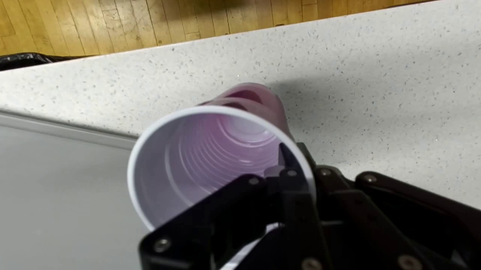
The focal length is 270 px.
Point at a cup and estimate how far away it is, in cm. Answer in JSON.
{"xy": [176, 168], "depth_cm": 18.2}
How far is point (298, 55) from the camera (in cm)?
28.0
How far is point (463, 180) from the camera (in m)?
0.338
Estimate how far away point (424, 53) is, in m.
0.283
